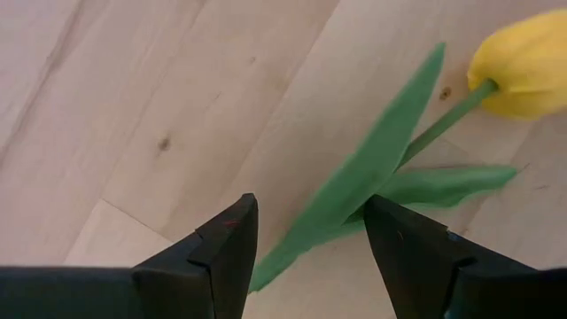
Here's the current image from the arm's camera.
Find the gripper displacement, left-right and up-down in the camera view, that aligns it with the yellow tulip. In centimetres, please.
Move the gripper 5.9 cm right and 5.6 cm up.
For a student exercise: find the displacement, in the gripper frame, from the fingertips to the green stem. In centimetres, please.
To get to the green stem: 5.6 cm right, 4.6 cm up and 0.1 cm back.
